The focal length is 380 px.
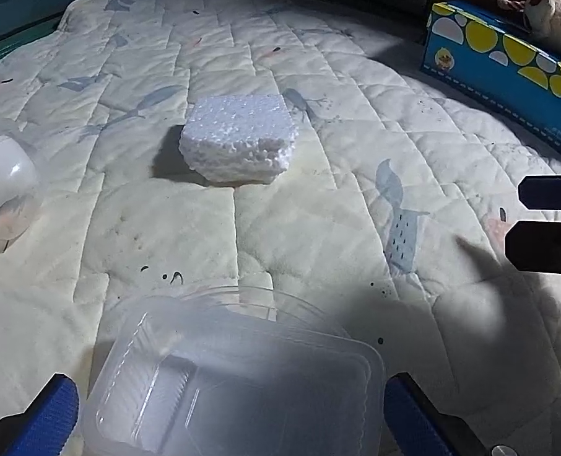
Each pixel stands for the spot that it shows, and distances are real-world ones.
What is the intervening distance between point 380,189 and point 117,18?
0.44 metres

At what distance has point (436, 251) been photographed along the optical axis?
0.657ft

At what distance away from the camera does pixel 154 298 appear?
15.6 cm

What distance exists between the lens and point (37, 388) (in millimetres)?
121

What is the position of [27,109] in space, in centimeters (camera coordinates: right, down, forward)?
(-21.2, -11.0, 26.6)

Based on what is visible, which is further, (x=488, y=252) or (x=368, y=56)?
(x=368, y=56)

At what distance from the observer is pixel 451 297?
0.18 metres

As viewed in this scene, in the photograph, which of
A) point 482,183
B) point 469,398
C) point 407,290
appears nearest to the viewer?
point 469,398

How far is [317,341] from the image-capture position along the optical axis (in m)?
0.15

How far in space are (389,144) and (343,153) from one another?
43 mm

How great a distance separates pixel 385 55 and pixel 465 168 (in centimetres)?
21.4

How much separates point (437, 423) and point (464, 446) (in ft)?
0.04

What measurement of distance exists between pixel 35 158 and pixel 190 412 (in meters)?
0.20

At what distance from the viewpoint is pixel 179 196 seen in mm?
205

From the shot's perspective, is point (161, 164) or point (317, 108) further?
point (317, 108)

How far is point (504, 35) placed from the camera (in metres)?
0.30

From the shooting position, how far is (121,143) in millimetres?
237

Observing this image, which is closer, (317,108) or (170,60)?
(317,108)

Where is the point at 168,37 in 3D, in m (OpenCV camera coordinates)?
(-0.121, -0.224, 0.389)

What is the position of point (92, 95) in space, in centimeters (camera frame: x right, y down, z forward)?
(-15.6, -11.9, 28.5)

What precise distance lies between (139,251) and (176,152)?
8.3 cm

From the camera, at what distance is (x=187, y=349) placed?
143 mm

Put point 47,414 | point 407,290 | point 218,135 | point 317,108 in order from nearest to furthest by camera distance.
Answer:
1. point 47,414
2. point 407,290
3. point 218,135
4. point 317,108
